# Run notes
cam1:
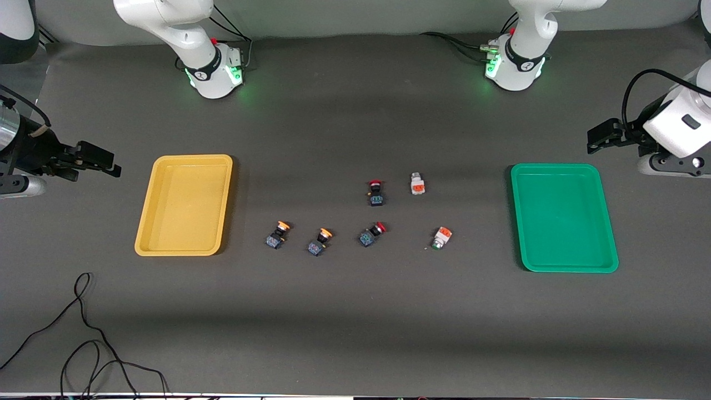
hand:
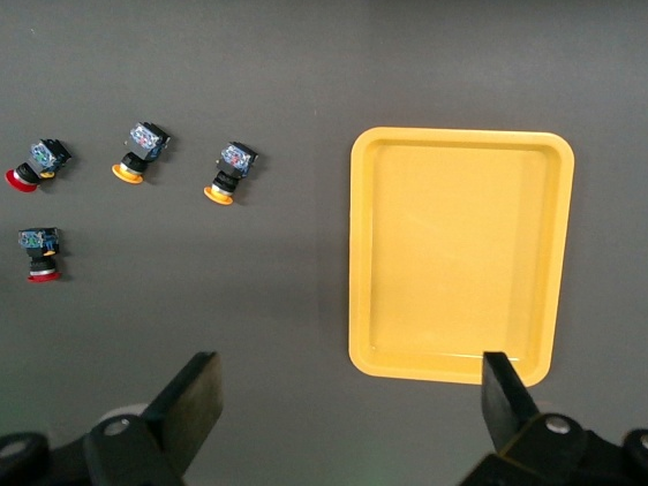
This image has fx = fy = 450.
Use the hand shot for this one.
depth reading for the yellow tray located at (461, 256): 586 mm
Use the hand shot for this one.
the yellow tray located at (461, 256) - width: 267 mm
